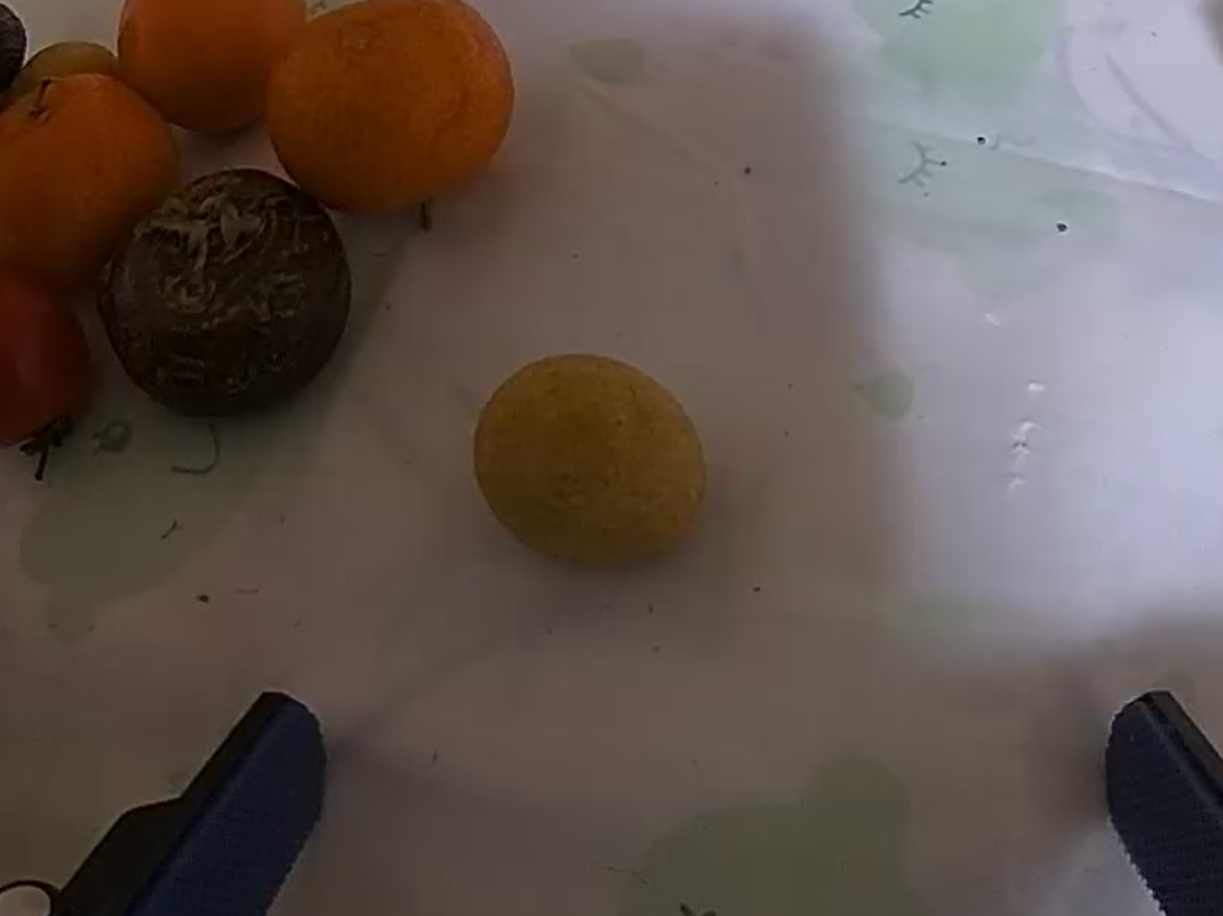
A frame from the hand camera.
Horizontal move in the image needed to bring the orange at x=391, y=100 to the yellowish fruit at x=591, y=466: right.
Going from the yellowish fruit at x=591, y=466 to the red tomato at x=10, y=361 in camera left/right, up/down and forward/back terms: 0.090 m to the left, 0.015 m up and 0.005 m forward.
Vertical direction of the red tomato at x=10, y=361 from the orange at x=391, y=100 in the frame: down
